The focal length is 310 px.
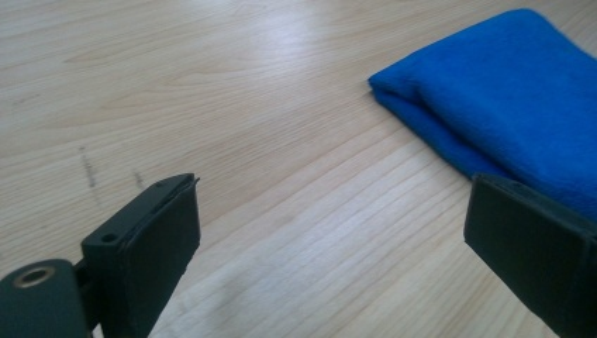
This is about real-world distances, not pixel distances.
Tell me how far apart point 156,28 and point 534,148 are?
0.264 metres

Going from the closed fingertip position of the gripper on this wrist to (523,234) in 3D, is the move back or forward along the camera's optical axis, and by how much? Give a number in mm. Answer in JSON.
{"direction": "back", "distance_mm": 43}

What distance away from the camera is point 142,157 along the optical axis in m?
0.168

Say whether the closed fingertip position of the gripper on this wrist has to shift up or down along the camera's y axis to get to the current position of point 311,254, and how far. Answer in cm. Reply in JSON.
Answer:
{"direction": "down", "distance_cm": 3.3}

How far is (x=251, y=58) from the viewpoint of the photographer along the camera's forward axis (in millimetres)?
221

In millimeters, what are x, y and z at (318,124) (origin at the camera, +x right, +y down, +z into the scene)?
(12, -28, 191)

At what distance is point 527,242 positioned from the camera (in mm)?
69

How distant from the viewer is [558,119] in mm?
190

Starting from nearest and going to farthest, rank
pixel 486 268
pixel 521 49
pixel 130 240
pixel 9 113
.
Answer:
pixel 130 240 → pixel 486 268 → pixel 9 113 → pixel 521 49

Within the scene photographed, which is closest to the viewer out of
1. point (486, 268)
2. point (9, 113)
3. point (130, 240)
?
point (130, 240)

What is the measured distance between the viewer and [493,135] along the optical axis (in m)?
0.161

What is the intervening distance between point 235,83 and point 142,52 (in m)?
0.074

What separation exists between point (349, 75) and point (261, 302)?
0.161 m

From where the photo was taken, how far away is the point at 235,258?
0.142 m

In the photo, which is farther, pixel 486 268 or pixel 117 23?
pixel 117 23

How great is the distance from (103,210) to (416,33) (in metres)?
0.259

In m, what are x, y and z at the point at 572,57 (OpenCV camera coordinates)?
(0.196, -0.081, 0.218)

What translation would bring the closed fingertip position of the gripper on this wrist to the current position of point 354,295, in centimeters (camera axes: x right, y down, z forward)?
(1.5, 4.9, 2.3)

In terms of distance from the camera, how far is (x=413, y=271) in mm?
145

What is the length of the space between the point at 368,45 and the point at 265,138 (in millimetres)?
124

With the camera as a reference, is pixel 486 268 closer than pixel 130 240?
No

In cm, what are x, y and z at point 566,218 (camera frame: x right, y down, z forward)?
(5.6, 1.0, 6.3)

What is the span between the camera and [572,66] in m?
0.215

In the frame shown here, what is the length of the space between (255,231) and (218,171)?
0.135 feet

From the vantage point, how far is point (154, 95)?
7.66 inches

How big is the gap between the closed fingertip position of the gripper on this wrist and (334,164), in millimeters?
64
